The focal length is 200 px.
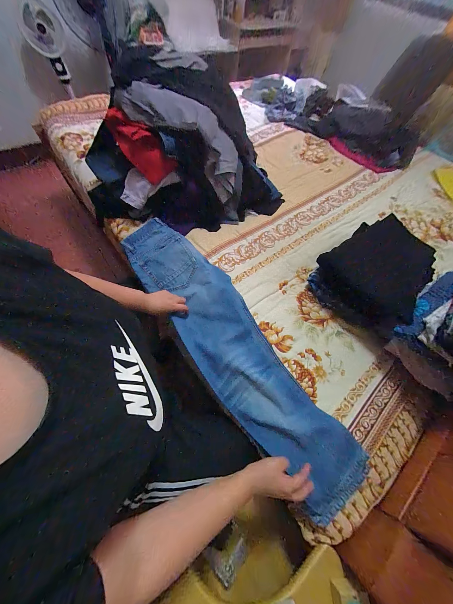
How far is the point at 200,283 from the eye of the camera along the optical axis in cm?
62.2

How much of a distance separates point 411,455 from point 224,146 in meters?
1.02

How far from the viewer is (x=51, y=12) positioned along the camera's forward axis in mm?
1138

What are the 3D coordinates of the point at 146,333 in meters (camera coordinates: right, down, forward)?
(-0.222, 0.088, 0.557)

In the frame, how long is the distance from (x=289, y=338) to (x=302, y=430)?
231 millimetres

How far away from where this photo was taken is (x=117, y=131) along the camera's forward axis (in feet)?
2.03

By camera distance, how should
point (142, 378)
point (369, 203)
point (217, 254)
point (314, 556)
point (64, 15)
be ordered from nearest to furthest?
point (142, 378)
point (314, 556)
point (217, 254)
point (369, 203)
point (64, 15)

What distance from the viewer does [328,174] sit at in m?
1.00

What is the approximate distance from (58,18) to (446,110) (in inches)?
98.79

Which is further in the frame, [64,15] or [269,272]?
[64,15]

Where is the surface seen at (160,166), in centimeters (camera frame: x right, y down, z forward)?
(-21.9, -44.9, 66.4)

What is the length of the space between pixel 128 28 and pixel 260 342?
188.9cm

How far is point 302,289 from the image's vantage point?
698 millimetres

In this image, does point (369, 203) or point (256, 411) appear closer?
point (256, 411)

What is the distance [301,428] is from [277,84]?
1.93 meters

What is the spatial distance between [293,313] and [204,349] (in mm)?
309

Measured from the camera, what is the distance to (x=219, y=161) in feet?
2.20

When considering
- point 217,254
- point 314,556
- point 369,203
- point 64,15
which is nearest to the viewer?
point 314,556

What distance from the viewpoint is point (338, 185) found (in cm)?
95.7

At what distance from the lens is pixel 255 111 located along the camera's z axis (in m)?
1.24

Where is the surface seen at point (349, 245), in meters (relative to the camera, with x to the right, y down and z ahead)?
(0.389, -0.177, 0.632)

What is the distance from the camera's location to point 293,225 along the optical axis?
816mm

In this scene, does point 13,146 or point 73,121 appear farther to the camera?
point 13,146
